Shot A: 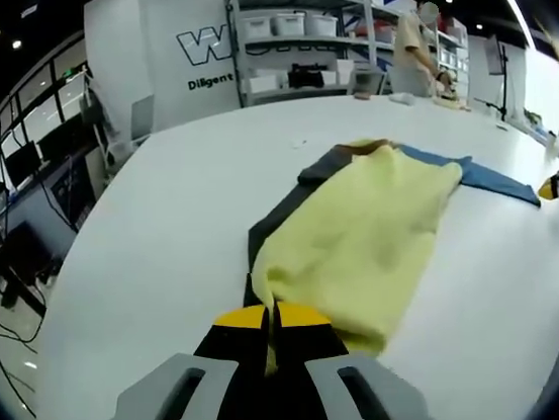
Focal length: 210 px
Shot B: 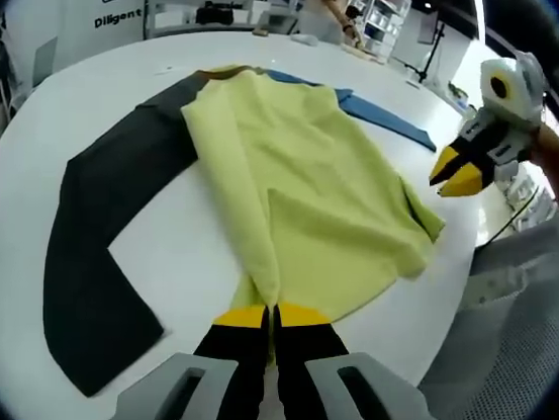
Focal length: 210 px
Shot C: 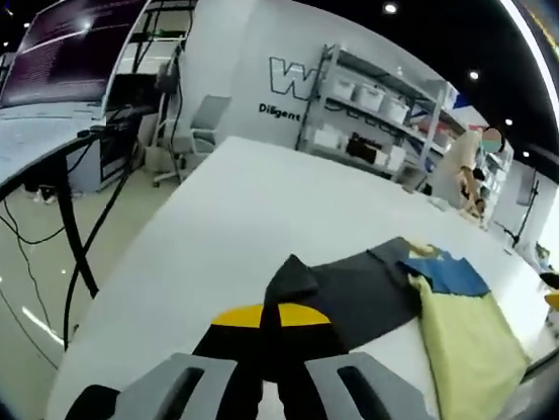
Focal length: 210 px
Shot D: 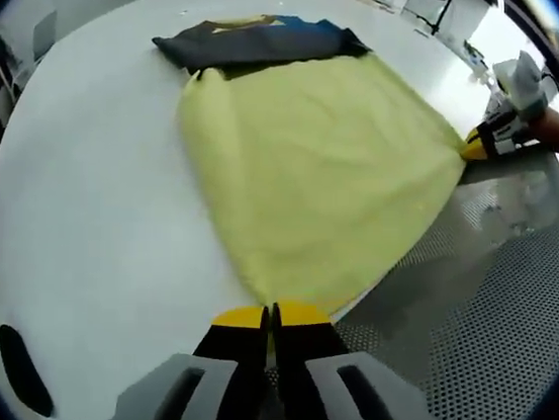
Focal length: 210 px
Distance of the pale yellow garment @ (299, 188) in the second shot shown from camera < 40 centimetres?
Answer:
Yes
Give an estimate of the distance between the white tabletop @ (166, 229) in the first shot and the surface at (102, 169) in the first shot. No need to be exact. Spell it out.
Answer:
Two hundred twenty-seven centimetres
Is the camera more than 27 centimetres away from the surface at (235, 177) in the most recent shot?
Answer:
No
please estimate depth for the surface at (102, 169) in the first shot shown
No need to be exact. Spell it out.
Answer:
One hundred sixty-six centimetres
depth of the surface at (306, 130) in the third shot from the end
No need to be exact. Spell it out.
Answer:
Twenty-four centimetres
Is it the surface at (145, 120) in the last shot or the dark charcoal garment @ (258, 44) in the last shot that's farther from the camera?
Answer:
The dark charcoal garment @ (258, 44) in the last shot
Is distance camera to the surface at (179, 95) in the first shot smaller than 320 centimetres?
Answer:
Yes
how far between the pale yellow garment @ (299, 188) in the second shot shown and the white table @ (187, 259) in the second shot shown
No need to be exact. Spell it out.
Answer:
Eleven centimetres
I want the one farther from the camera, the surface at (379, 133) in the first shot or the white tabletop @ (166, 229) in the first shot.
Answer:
The surface at (379, 133) in the first shot
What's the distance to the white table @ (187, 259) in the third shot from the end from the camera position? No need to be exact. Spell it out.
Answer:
Thirteen centimetres
